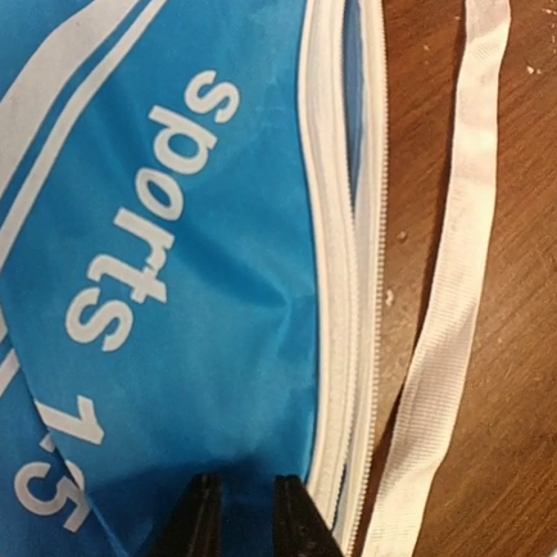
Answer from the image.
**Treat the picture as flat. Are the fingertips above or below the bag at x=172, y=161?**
Below

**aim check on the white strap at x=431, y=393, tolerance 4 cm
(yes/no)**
No

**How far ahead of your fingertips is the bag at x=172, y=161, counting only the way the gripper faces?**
0.04 m

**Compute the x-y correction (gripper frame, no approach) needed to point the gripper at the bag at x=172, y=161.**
Left: 0.02 m, up: 0.07 m

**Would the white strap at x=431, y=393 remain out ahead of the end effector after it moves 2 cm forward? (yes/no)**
Yes

